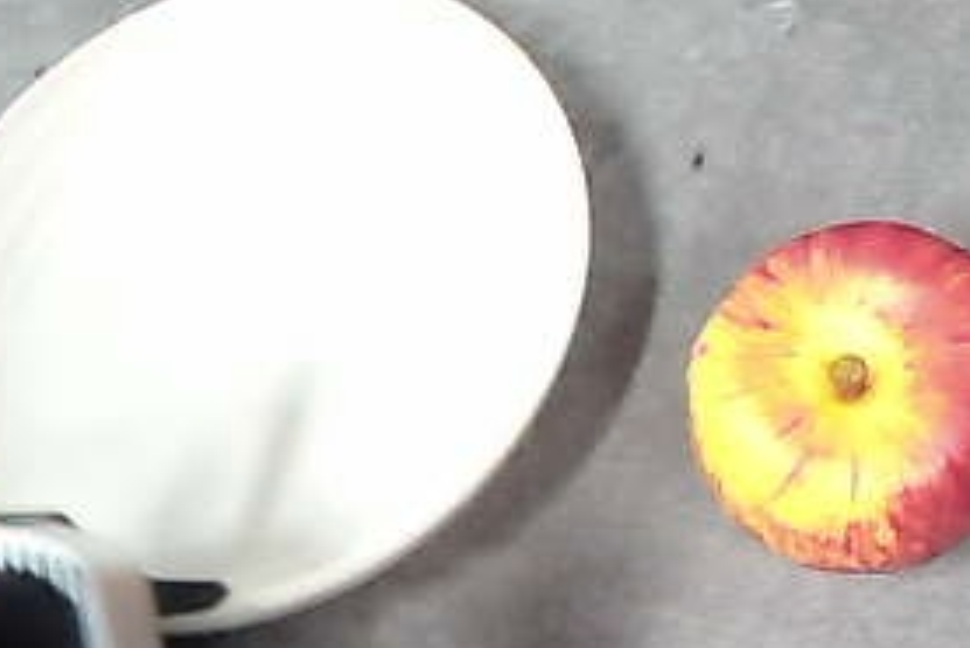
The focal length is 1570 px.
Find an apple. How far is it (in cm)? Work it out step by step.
Position in the image: (863, 390)
Edge pixels: (861, 222), (861, 569)
Size in pixels = 569 - 222 = 347 px
Actual size: about 7.0 cm
Distance = focal length * actual size / size in pixels = 1570 * 7.0 / 347 = 31.7 cm
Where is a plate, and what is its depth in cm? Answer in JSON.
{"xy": [239, 292], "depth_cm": 44.2}
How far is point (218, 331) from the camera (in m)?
0.439
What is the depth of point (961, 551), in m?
0.357
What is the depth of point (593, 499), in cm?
38.9
